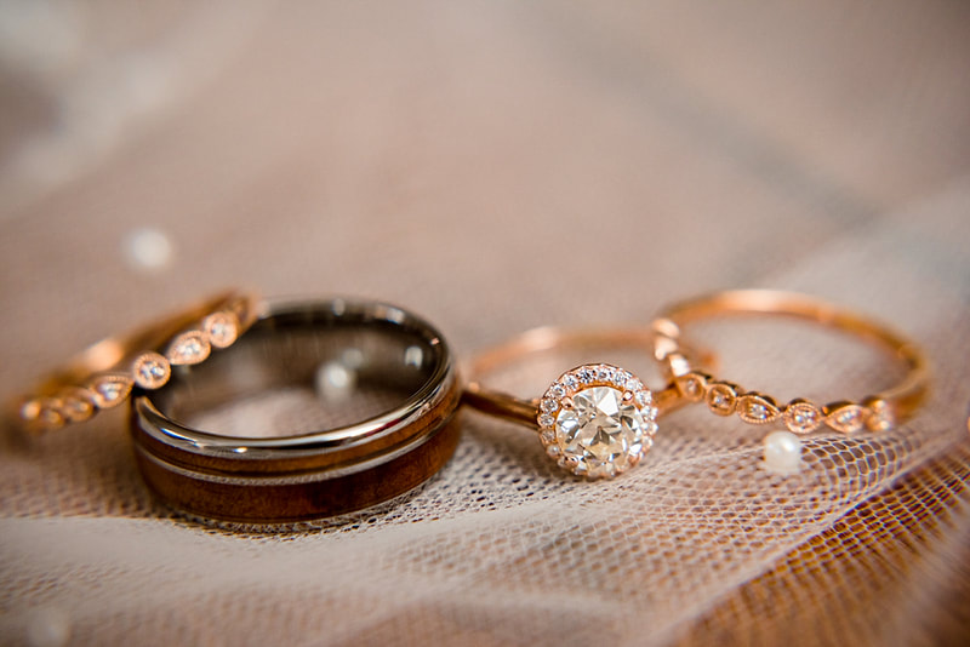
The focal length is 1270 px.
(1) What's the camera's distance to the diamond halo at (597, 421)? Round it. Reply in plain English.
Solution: Depth: 8 cm.
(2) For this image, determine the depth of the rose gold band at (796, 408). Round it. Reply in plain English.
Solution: Approximately 8 cm.
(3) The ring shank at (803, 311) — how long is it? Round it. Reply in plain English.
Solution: Somewhere around 2 cm.
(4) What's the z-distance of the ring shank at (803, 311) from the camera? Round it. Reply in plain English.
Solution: 11 cm.
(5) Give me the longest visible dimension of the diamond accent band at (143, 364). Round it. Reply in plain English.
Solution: 2 cm or so.
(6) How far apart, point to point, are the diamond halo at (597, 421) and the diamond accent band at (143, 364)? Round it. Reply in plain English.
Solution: 3 cm
